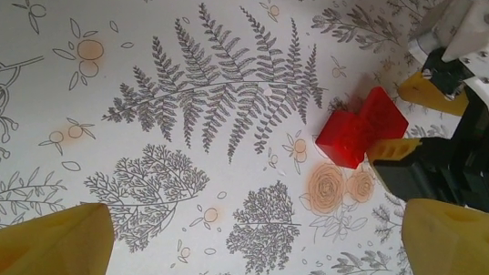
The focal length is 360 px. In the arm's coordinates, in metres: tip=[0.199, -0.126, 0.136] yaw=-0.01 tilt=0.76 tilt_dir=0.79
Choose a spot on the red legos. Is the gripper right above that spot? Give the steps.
Red legos: at (361, 132)
Where the gripper would land: (133, 161)
Error right in the image ≈ 0.163 m
Error up in the image ≈ 0.010 m
Image right, in the arm's axes = (cos(yaw), sin(yaw)) = (cos(-0.01), sin(-0.01)) = (1.000, -0.010)
Image up, in the arm's axes = (-sin(yaw), cos(yaw)) = (0.010, 1.000)
Move = error right × image right + error up × image up = 0.163 × (1.000, -0.010) + 0.010 × (0.010, 1.000) = (0.163, 0.008) m
Goal = tip + move = (0.199, -0.126) + (0.163, 0.008) = (0.362, -0.118) m
Length of the move = √(0.163² + 0.008²) = 0.163 m
Lined up (within 0.02 m)? 0.163 ≥ 0.02, so no
